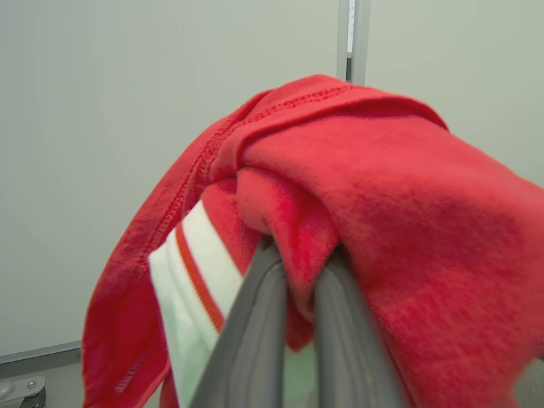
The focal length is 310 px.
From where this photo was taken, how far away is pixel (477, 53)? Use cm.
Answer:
86.8cm
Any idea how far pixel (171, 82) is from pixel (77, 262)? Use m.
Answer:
0.444m
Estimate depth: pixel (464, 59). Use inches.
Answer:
33.8in
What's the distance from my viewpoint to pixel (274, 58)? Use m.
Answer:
0.692m
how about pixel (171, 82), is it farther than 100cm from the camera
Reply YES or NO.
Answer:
NO
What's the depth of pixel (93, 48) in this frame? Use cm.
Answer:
57.6cm
